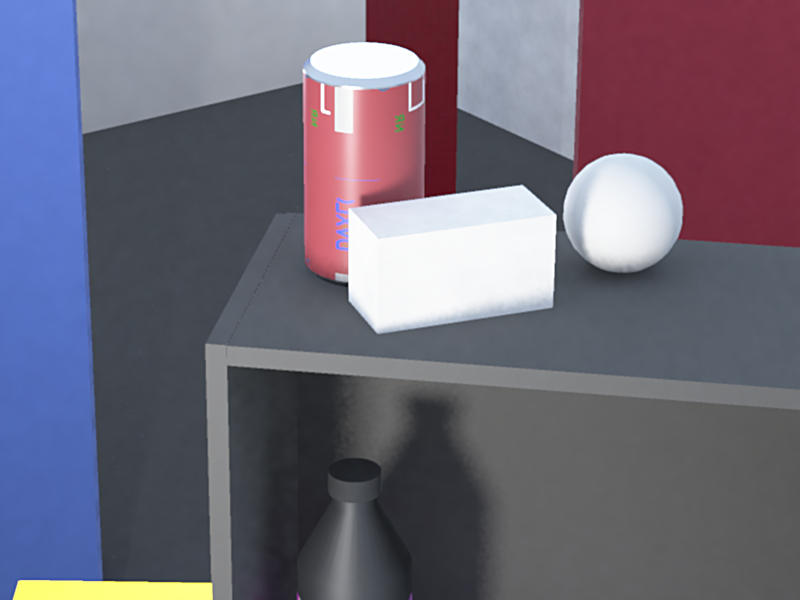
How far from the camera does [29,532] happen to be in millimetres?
3606

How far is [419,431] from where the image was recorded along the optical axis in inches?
61.24

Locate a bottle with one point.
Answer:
(354, 542)

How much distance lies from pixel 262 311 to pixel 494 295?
0.411 ft

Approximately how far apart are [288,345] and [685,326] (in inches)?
8.36

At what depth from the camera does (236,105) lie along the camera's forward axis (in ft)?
19.522

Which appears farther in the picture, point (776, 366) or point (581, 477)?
point (581, 477)

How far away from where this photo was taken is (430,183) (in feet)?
14.989

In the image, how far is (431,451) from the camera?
1.560 m

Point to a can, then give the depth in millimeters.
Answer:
(358, 143), 1377 millimeters

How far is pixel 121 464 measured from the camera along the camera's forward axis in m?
4.330

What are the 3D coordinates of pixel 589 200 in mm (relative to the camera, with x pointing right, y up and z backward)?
(103, 54, -1406)

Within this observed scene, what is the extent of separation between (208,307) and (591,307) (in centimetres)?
355.3

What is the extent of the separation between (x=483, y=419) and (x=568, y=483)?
65mm

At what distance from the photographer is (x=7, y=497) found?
11.759 ft

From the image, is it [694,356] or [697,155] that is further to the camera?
[697,155]

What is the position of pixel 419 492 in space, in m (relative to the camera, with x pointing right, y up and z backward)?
(0.012, -0.118, -1.572)

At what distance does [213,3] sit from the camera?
19.249 feet

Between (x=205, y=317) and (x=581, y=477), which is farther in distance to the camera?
(x=205, y=317)
